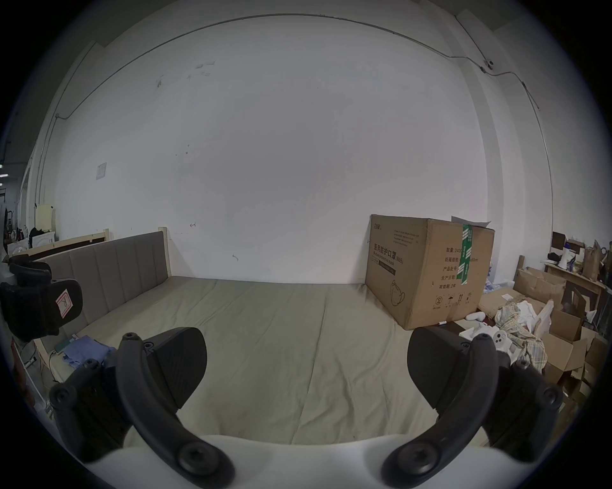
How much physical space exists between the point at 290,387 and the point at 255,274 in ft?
2.920

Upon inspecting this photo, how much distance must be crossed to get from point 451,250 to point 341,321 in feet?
1.926

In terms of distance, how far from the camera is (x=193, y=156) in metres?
1.048

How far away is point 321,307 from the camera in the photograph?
900mm

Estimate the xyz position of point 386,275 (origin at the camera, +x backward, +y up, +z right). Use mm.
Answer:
(-936, -169, 449)

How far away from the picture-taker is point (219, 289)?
102.1 cm

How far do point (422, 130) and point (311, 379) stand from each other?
172.6cm

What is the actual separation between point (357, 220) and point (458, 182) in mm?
1056

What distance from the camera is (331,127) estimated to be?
106.6 centimetres

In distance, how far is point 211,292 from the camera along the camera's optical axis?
3.214 feet

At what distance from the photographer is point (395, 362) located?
484 millimetres

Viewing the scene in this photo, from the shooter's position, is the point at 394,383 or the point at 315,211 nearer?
the point at 394,383

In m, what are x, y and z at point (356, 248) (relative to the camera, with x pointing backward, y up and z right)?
(-1.223, -0.028, 0.352)

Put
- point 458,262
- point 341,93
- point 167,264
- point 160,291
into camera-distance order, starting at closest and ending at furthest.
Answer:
point 458,262, point 160,291, point 341,93, point 167,264

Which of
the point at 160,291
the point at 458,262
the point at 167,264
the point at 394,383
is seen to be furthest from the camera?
the point at 167,264

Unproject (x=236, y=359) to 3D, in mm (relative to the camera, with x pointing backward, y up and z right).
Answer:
(-492, -379, -229)

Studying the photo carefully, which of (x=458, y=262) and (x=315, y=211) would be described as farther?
(x=315, y=211)

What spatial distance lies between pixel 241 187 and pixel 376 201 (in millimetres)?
920

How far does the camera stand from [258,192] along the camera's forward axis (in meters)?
1.126

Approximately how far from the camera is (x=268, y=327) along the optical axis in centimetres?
69.9

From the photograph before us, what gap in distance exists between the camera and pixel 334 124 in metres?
1.062

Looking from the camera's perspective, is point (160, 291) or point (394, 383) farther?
point (160, 291)

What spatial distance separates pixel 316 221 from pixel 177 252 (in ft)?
3.500
